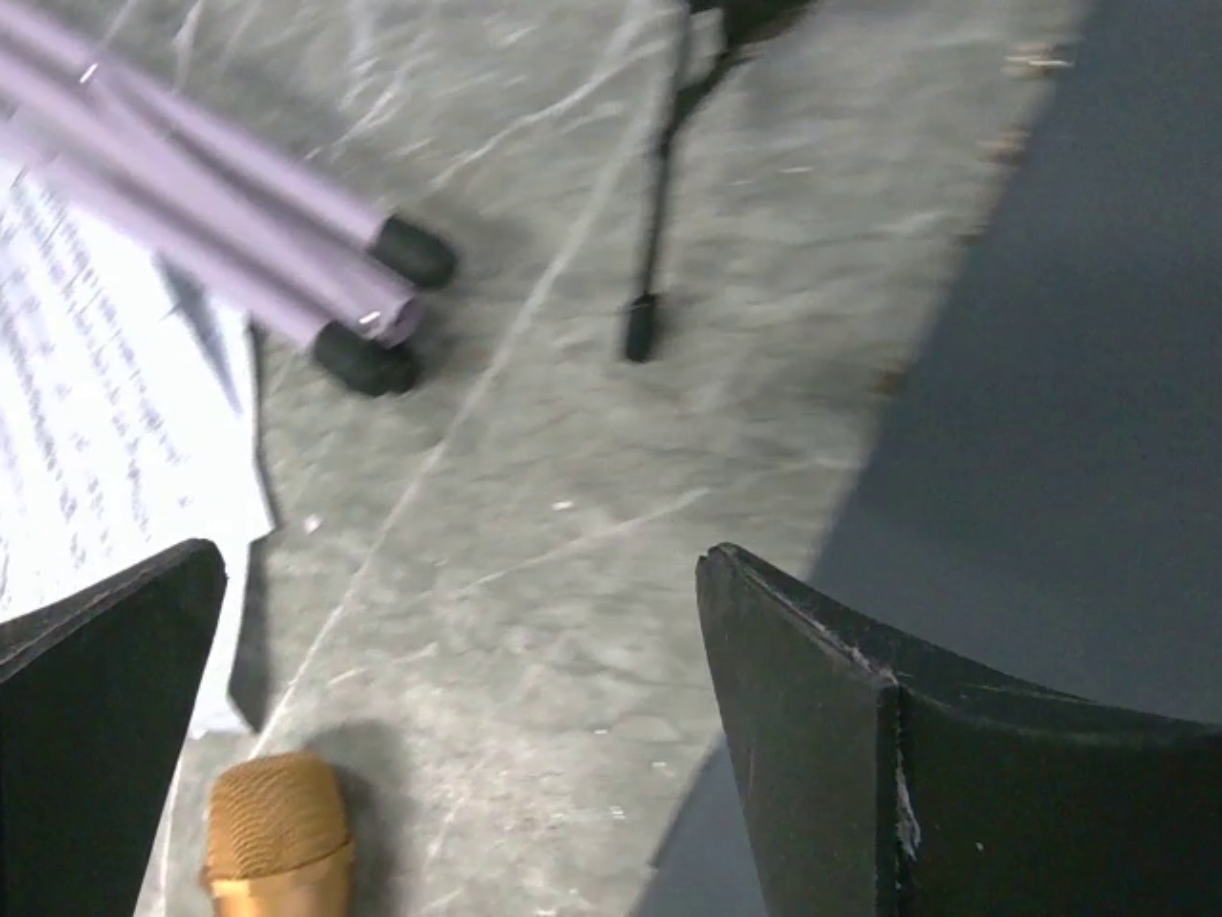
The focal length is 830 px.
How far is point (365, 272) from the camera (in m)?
0.279
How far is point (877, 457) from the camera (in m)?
0.201
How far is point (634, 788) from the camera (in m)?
0.258
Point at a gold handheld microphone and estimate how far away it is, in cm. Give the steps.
Pixel: (273, 841)
Edge pixels: (207, 833), (352, 833)
Apparent size = 352 − 207 = 145 px
Actual size ≈ 4.6 cm
Distance = focal length × actual size / apparent size = 830 × 4.6 / 145 = 26.3 cm
